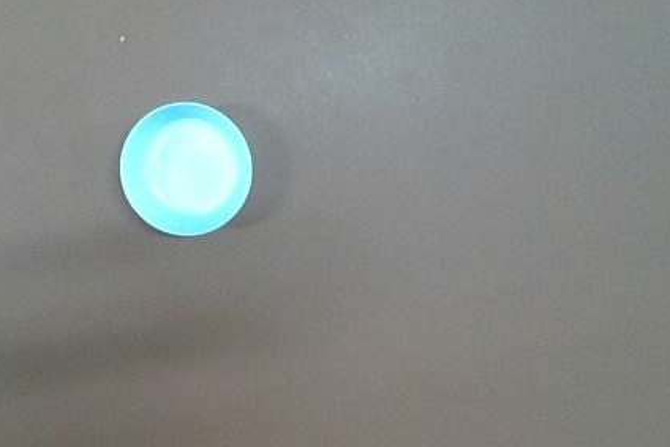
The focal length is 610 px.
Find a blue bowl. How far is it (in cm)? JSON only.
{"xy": [187, 158], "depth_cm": 58.6}
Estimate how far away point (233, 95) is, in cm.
58.0
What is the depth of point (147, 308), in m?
0.628
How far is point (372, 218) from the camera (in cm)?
60.0
